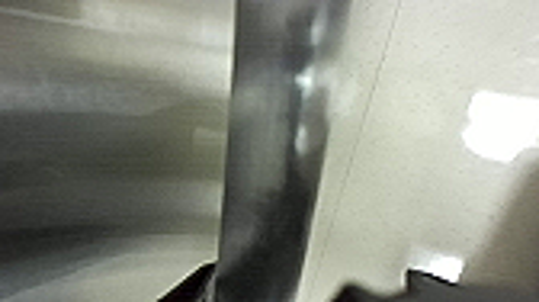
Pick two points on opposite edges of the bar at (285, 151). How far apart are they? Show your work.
Real size: about 2.9 cm
Edges: (229, 145), (321, 155)
Apparent size = sqrt((321 - 229)^2 + (155 - 145)^2) = 93 px
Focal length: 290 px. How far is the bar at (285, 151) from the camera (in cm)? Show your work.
Distance = focal length * real size / apparent size = 290 * 2.9 / 93 = 9.0 cm
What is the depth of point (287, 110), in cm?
8.3
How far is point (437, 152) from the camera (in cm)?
75.1
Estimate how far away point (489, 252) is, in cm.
76.3
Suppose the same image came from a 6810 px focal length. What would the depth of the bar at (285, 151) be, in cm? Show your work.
Distance = focal length * real size / apparent size = 6810 * 2.9 / 93 = 212.4 cm
